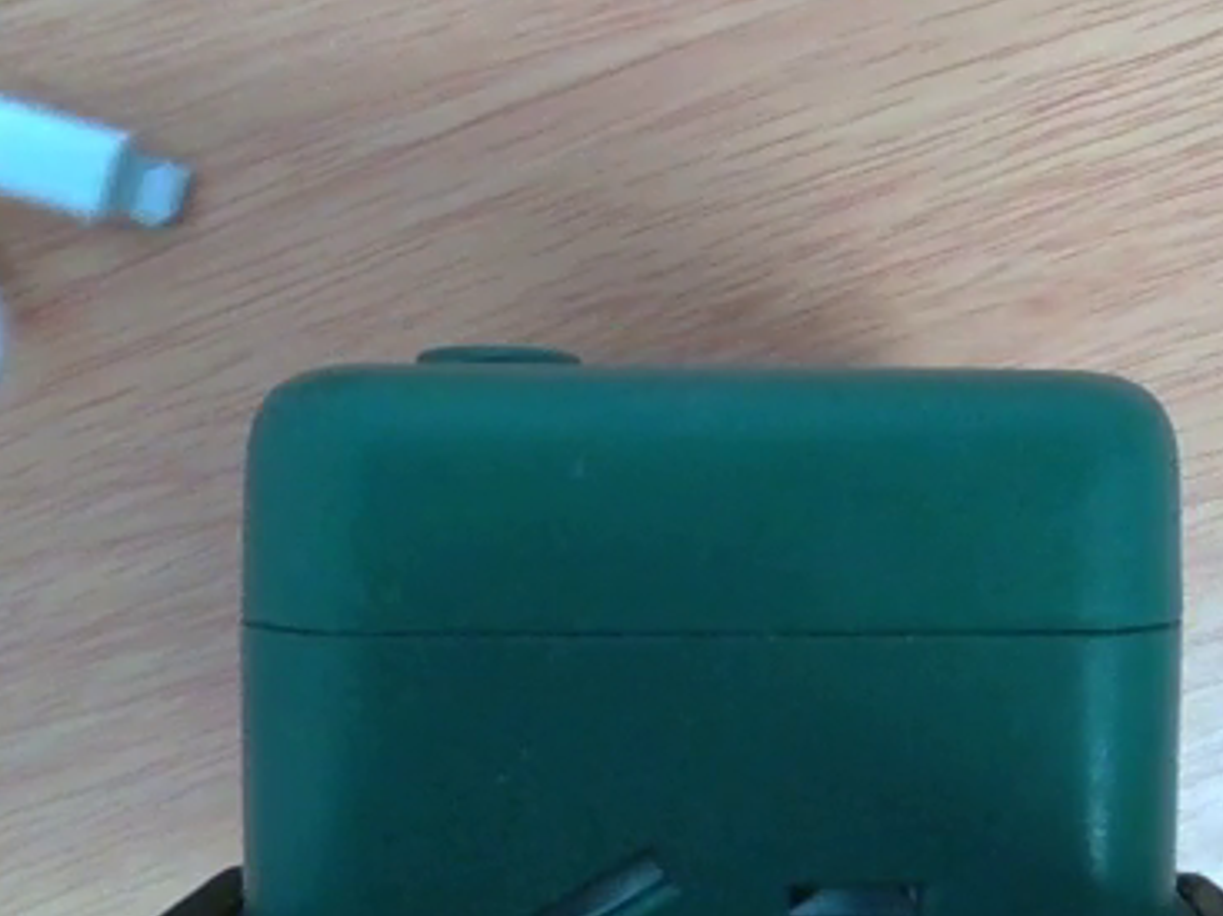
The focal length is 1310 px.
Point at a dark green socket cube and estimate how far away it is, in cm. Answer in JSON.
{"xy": [711, 721], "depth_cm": 7.4}
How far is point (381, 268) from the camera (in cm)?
13.7
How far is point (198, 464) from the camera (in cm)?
13.9
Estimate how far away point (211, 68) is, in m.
0.136
